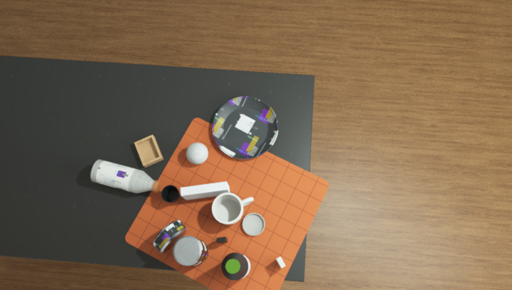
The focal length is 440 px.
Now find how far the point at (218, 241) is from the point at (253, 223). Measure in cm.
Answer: 10.7
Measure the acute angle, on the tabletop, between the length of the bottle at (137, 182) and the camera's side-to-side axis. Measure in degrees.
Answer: 15
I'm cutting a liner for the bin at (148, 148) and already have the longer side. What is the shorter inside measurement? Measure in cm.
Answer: 4.3
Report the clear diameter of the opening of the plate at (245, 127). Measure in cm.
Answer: 17.2
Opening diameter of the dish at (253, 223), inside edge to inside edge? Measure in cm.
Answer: 5.3
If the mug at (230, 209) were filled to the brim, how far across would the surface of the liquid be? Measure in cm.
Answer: 6.7
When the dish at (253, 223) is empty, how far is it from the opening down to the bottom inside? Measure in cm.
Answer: 0.8
